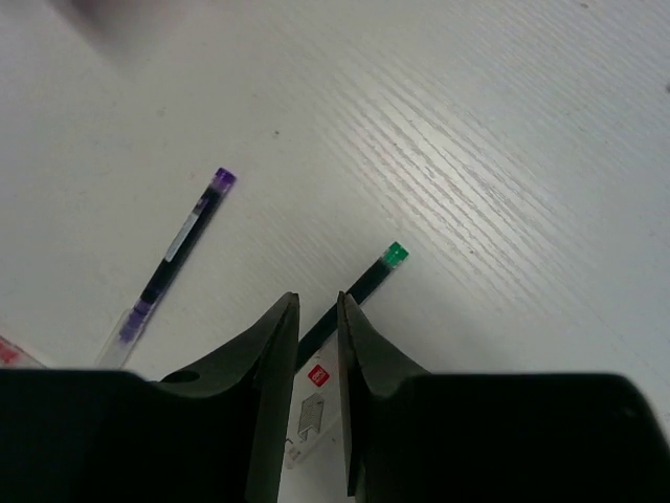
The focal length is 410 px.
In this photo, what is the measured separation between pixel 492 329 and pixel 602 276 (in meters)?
0.056

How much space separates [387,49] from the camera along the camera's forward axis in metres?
0.207

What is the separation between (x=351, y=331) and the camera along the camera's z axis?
10.4 cm

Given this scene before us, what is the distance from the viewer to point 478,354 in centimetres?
20.1

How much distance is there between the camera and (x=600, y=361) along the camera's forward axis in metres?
0.191

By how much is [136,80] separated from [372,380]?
0.236 meters

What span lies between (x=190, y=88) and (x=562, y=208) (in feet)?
0.671

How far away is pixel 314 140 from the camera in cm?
21.4

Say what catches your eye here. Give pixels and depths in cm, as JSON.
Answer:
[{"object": "green-capped pen", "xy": [369, 281], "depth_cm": 20.6}]

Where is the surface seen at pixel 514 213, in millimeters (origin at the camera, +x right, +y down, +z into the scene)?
(86, -21, 197)

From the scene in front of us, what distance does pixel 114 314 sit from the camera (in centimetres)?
23.9

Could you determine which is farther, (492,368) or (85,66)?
(85,66)

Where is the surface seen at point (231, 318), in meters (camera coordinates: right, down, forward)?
(-0.057, 0.033, 0.225)

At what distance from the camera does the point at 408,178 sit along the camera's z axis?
0.206 m

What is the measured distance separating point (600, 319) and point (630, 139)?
8.4 centimetres

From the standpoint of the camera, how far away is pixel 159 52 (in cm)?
23.0

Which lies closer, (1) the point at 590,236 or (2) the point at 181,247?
(1) the point at 590,236
